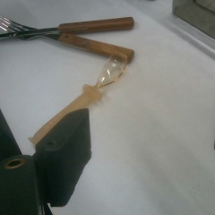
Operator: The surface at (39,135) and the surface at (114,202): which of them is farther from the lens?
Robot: The surface at (39,135)
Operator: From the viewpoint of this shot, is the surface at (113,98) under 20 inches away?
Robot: Yes
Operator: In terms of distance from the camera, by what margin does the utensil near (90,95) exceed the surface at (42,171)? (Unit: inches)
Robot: ~5.2 inches
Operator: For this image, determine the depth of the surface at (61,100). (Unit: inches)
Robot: ~8.7 inches
